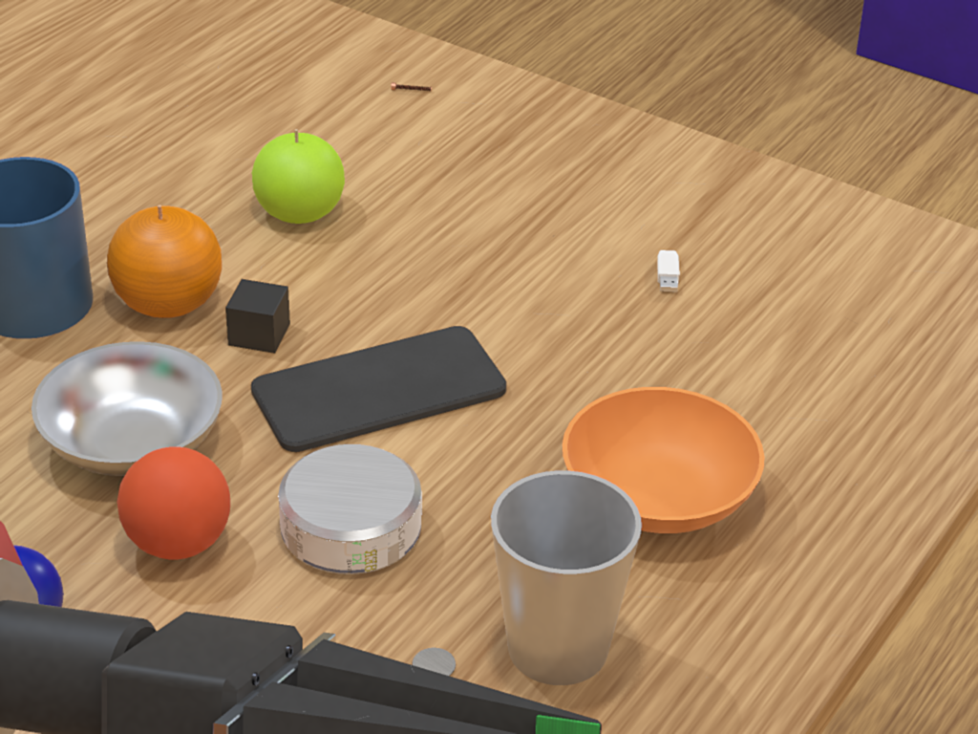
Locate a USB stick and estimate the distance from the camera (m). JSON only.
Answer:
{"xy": [668, 270], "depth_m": 1.460}

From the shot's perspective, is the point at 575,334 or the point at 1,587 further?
the point at 575,334

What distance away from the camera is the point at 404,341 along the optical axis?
1393 mm

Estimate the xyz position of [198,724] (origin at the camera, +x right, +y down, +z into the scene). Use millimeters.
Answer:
(-110, 135, 787)

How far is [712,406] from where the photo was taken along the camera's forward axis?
51.52 inches

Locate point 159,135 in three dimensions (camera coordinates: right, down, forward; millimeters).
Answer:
(-253, -178, 1598)

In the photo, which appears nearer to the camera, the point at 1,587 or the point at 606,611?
the point at 1,587

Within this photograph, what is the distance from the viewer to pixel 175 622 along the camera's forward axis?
2.776 feet

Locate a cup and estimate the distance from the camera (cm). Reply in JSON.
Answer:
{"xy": [556, 602], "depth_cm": 111.4}

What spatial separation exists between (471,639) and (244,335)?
0.304 m

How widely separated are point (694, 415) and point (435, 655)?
0.815 feet

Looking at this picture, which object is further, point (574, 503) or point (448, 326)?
point (448, 326)

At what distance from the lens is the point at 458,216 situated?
1522mm

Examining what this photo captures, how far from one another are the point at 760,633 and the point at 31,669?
20.11 inches

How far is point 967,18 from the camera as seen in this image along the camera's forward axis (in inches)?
121.09

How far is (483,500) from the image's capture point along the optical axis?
1285 mm

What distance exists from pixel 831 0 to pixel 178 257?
7.156ft

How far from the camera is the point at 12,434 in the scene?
1.323 m

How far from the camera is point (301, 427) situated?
4.337ft
